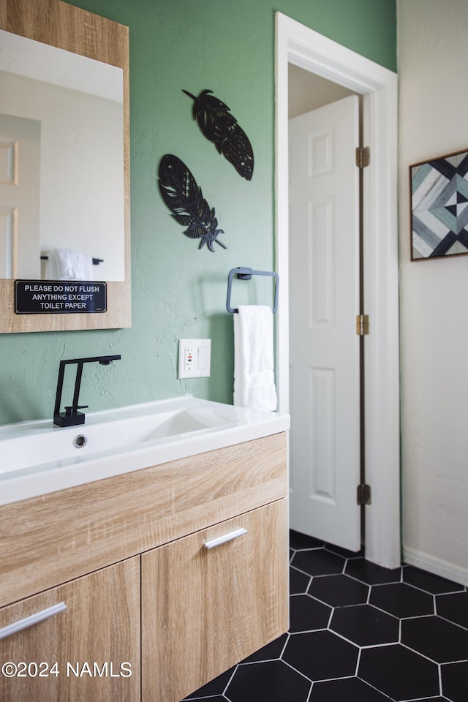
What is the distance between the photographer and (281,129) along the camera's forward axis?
6.32 ft

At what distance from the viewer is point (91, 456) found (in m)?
1.05

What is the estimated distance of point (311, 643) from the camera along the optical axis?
5.84ft

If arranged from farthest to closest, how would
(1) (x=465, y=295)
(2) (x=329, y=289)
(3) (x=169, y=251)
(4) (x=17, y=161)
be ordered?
(2) (x=329, y=289), (1) (x=465, y=295), (3) (x=169, y=251), (4) (x=17, y=161)

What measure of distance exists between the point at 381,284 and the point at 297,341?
532 millimetres

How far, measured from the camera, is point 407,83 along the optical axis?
2.34 metres

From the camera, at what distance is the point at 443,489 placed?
2.27 meters

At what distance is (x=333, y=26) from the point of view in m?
2.11

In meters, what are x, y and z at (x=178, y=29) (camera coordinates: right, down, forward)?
(-0.17, -1.00, 1.64)

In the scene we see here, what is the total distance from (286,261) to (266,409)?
1.87ft

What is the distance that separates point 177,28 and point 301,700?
2048 millimetres

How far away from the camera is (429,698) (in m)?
1.51

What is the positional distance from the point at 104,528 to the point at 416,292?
1.78m

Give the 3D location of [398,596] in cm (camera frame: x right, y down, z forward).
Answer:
(66, 98, 211)

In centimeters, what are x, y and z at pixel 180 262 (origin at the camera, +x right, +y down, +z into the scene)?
(-17, -28, 167)

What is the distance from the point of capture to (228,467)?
1297 mm

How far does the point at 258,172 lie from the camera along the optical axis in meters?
1.88

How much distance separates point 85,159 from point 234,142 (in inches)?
22.3

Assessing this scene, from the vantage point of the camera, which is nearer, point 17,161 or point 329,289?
point 17,161

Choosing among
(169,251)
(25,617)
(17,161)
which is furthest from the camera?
(169,251)

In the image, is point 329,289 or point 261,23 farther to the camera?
point 329,289

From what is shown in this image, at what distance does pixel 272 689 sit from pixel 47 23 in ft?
6.44
